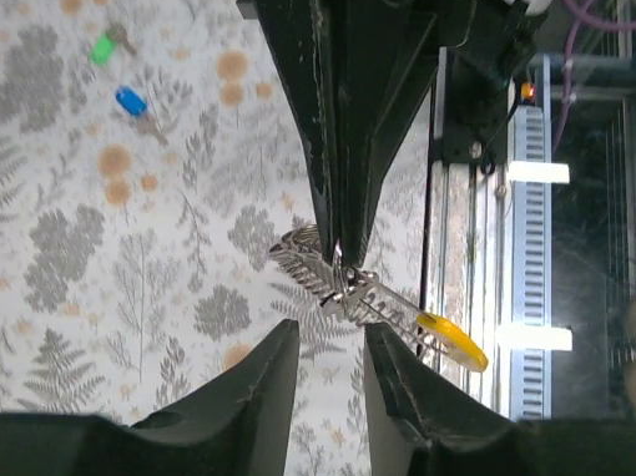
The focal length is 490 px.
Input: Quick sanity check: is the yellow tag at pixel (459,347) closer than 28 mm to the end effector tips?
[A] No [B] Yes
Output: [A] No
